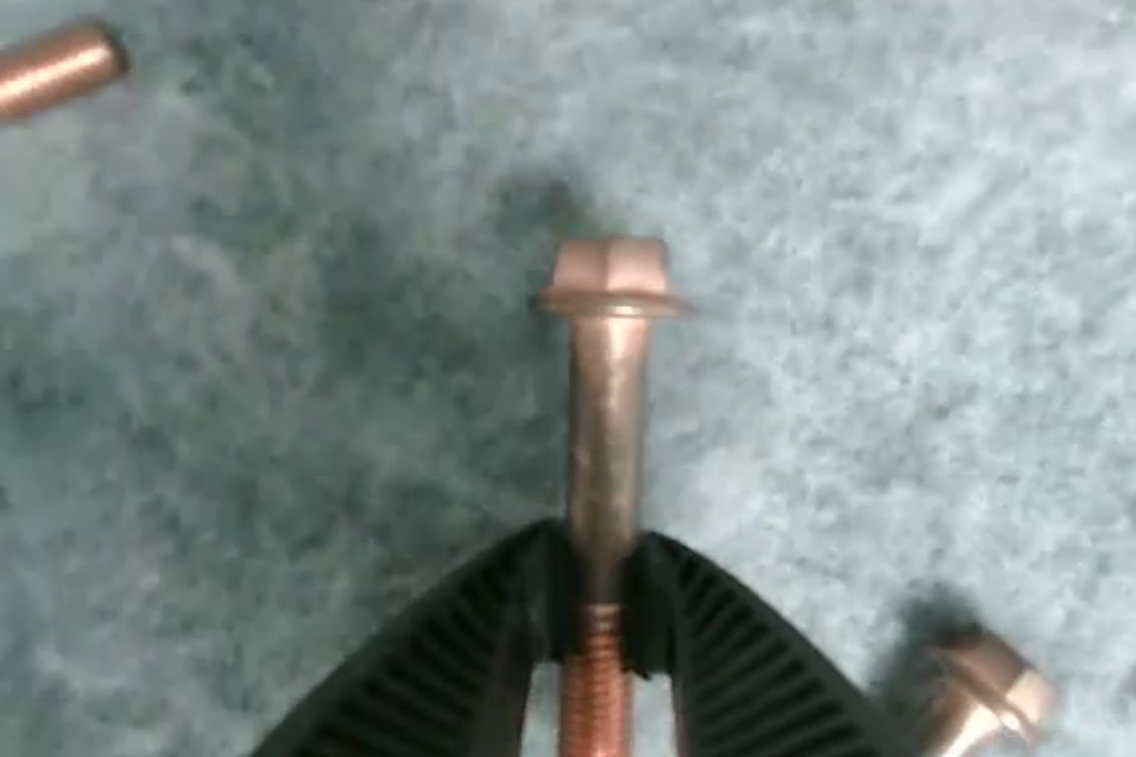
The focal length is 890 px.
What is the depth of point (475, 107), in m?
0.141
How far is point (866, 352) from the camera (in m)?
0.144
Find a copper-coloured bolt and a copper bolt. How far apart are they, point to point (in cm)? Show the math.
Copper-coloured bolt: at (990, 696), depth ≈ 13.0 cm
Copper bolt: at (60, 66), depth ≈ 13.2 cm
Offset across the image ≈ 16.5 cm
Depth offset = 13.2 − 13.0 = 0.2 cm
Total distance = √(offset across the image² + depth offset²) = √(16.5² + 0.2²) = 16.5 cm
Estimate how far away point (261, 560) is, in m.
0.132
